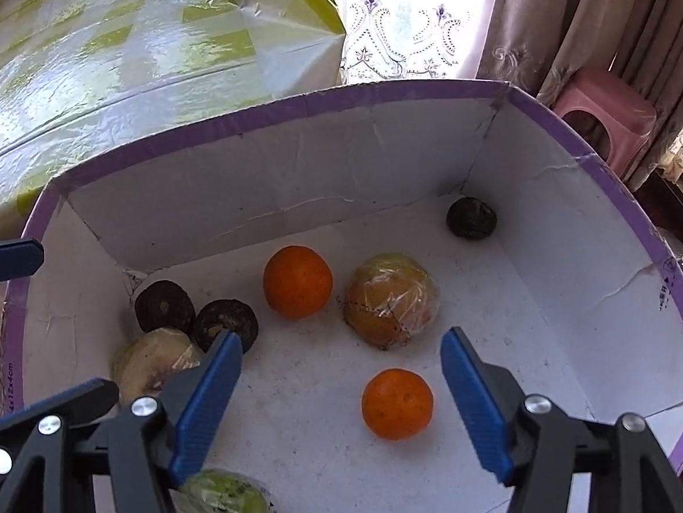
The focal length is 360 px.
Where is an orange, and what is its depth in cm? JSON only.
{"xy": [298, 282], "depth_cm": 20.8}
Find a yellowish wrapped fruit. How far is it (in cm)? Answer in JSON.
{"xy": [390, 308], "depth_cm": 20.9}
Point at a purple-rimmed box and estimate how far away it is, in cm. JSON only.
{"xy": [634, 212], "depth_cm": 15.7}
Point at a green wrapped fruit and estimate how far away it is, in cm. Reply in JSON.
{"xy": [228, 508], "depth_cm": 12.4}
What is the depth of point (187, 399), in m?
0.080
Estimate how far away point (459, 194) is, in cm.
29.8
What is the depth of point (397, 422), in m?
0.173
